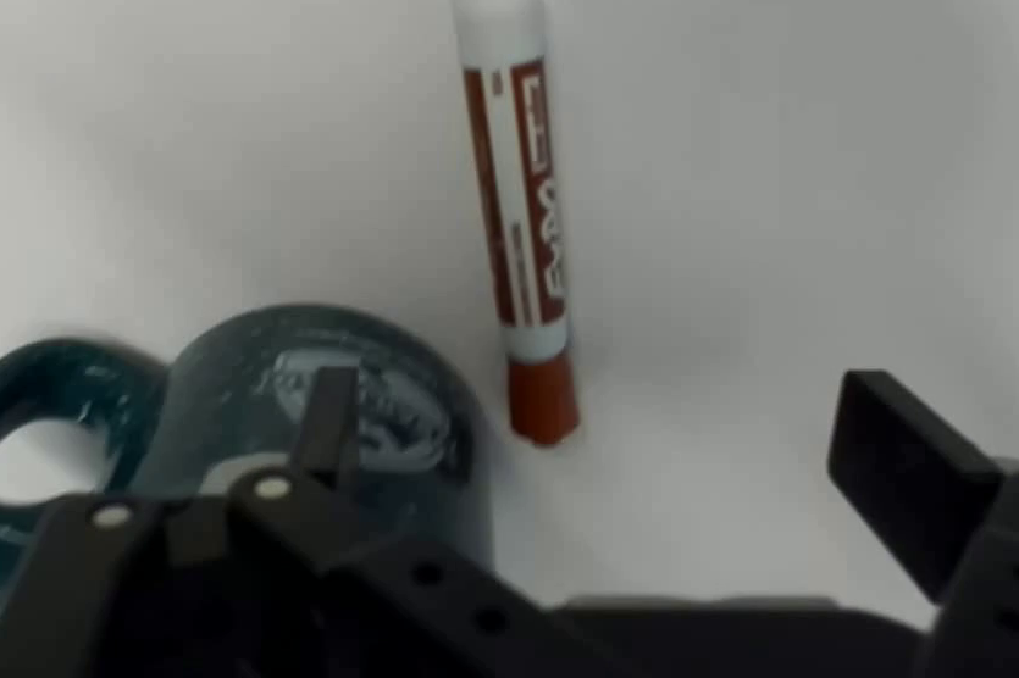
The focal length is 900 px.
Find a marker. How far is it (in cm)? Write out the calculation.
Position in the image: (516, 200)
Opposite edges: (481, 210), (560, 202)
Size in the image = sqrt((560 - 481)**2 + (210 - 202)**2) = 79 px
Physical size ~ 1.9 cm
Distance = focal length * physical size / size in the image = 900 * 1.9 / 79 = 21.6 cm
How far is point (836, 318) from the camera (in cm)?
23.2
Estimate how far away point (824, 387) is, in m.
0.24
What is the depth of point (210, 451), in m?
0.18
